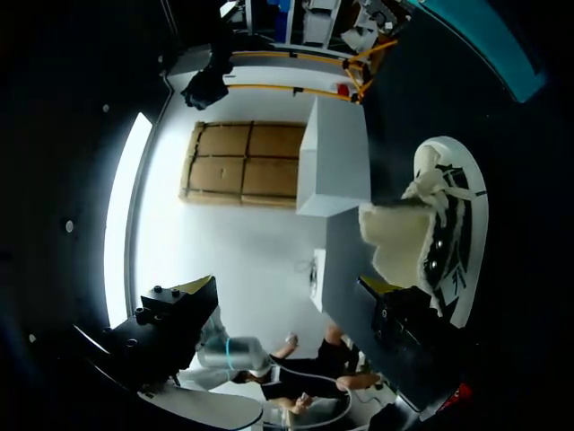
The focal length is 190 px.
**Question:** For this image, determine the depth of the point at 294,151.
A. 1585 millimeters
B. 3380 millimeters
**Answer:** A.

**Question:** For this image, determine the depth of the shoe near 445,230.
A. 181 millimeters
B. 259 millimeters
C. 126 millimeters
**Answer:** C.

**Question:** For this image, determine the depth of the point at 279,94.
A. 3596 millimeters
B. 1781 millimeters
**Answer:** B.

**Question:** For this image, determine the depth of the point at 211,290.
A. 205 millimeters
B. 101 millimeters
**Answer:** B.

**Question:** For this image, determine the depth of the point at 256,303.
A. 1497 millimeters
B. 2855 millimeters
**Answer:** A.

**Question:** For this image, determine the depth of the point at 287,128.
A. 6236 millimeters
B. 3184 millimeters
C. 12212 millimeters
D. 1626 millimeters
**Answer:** D.

